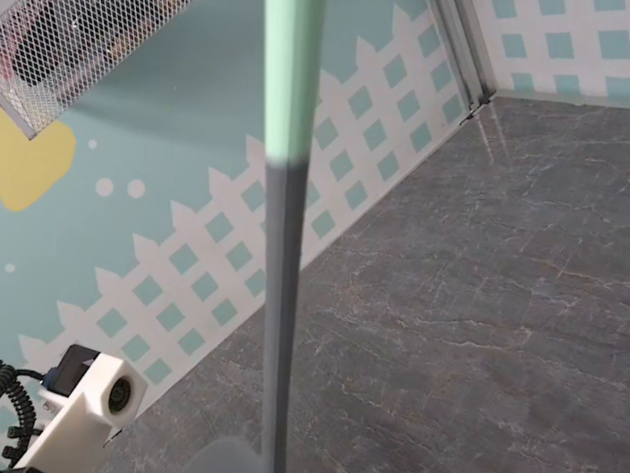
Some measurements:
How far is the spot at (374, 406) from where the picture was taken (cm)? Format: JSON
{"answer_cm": 45.2}
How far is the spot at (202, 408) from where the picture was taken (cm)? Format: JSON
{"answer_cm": 54.1}
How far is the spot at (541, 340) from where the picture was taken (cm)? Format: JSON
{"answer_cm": 43.3}
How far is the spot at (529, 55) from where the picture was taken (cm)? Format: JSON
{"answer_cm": 69.2}
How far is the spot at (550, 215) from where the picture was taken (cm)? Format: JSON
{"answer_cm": 52.5}
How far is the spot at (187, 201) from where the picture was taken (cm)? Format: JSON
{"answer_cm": 61.3}
